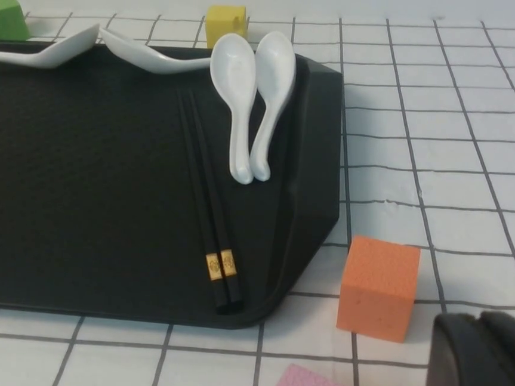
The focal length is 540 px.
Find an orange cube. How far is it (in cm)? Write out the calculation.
Location: (378, 288)
Endpoints: (369, 336), (387, 242)
Span in the image = √((387 - 369)² + (336 - 242)²) = 96 px
Real span ≈ 5.0 cm
Depth = focal length · real span / span in the image = 540 · 5.0 / 96 = 28.1 cm
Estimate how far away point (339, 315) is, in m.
0.28
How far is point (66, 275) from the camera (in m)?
0.31
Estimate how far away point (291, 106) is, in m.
0.42
